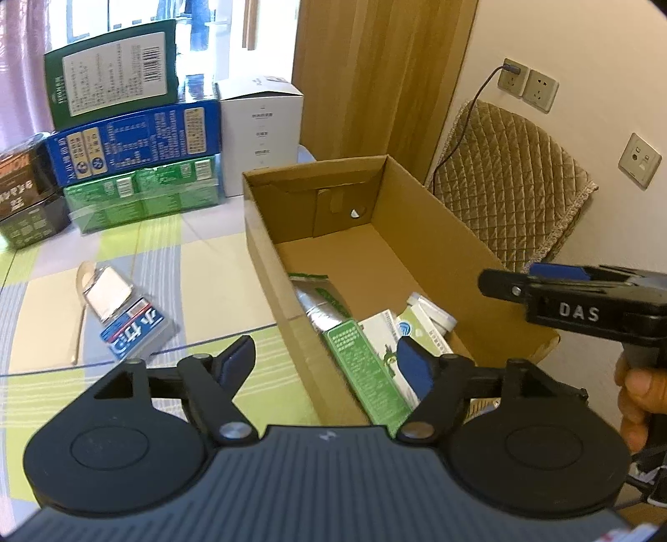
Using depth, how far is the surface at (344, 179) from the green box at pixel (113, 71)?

approx. 14.3 inches

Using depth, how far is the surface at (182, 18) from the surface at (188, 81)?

approx. 65.8 inches

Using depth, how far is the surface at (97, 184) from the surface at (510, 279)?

approx. 20.7 inches

